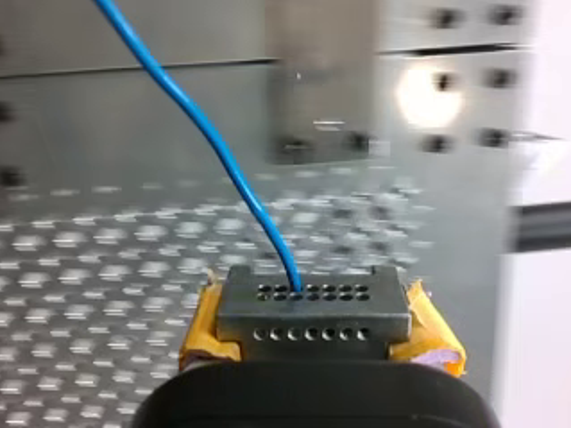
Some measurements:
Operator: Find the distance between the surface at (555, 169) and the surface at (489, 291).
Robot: Going straight from the surface at (555, 169) to the surface at (489, 291) covers 3.4 in.
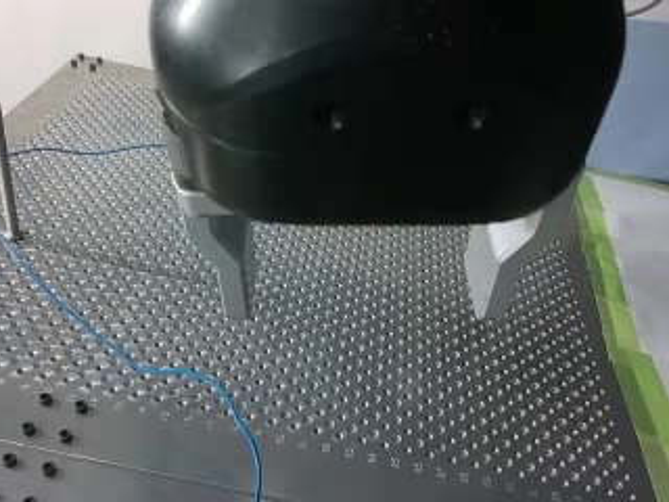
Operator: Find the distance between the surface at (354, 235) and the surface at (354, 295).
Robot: Going straight from the surface at (354, 235) to the surface at (354, 295) covers 4.5 in.
